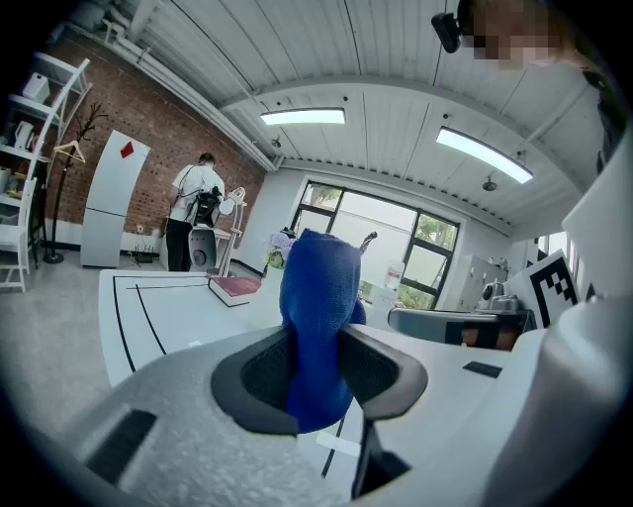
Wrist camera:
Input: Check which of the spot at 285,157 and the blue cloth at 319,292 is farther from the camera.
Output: Comparing the spot at 285,157 with the blue cloth at 319,292, the object at greater depth is the spot at 285,157.
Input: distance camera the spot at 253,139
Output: From the viewpoint of this photo, the spot at 253,139 is 8.9ft away.
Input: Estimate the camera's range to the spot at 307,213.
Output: The z-distance from the camera to the spot at 307,213 is 11.4ft.
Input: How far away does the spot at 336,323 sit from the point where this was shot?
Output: In camera coordinates, the spot at 336,323 has a depth of 0.3ft.
